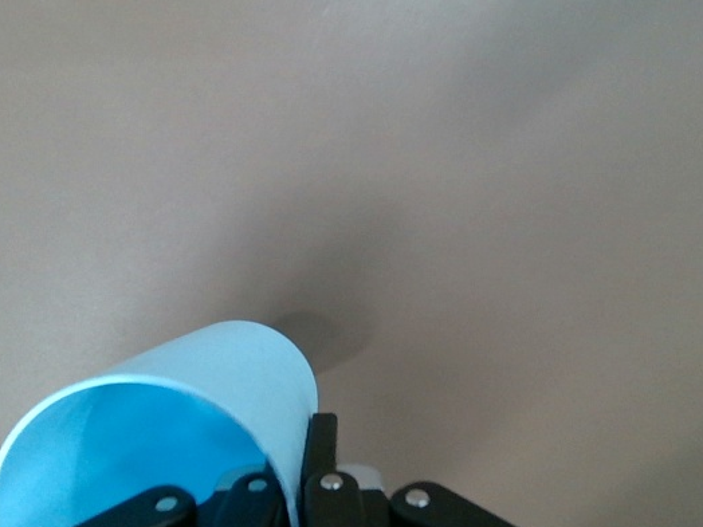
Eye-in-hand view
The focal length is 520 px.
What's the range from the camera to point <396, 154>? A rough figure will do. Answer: around 43 centimetres
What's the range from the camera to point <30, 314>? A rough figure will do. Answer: around 47 centimetres
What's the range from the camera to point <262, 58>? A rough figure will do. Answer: around 41 centimetres
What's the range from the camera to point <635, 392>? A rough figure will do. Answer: around 50 centimetres
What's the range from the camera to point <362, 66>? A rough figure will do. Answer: around 41 centimetres
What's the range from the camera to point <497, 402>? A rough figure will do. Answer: around 50 centimetres
